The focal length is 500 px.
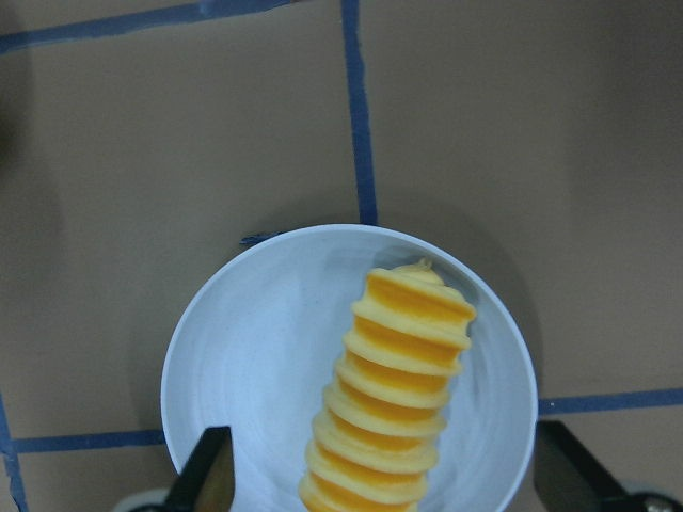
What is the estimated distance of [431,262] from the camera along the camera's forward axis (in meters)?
0.277

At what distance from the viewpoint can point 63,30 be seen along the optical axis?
0.977ft

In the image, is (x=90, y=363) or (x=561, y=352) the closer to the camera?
(x=561, y=352)

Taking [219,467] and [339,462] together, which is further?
[339,462]

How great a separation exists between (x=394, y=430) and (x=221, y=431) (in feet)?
0.411

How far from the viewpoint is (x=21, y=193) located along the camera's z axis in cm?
31.4

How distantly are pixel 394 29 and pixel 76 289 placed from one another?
25.5 centimetres

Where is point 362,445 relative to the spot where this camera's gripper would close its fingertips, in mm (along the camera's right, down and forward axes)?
(-2, 37, 89)

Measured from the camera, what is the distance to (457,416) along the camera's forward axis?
0.972 feet

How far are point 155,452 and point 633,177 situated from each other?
0.348 metres

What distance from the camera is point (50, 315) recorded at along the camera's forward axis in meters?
0.325

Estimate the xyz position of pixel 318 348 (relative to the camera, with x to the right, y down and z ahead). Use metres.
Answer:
(-0.016, 0.057, 0.308)

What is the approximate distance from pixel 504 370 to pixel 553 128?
142mm

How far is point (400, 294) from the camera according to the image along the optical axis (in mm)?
248

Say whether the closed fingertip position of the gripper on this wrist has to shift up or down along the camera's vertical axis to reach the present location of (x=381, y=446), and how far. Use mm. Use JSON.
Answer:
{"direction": "down", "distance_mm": 38}

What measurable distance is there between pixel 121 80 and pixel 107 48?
20mm

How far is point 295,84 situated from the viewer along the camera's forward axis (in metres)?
0.293

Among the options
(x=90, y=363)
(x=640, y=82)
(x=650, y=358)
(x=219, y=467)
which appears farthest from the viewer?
(x=90, y=363)

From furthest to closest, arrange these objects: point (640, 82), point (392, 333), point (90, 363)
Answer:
point (90, 363)
point (640, 82)
point (392, 333)

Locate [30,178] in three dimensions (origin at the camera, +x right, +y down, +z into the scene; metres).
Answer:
(-0.198, -0.049, 0.312)

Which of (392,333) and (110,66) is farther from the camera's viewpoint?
(110,66)

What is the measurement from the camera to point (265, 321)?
309mm

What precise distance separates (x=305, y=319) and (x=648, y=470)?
0.239 metres

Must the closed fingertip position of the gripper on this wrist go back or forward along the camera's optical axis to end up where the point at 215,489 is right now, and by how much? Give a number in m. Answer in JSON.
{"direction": "back", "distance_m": 0.034}

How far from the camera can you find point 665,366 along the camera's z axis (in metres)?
0.303

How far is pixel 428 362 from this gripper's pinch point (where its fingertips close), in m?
0.090

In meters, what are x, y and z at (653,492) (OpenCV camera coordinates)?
(0.198, 0.151, 0.315)
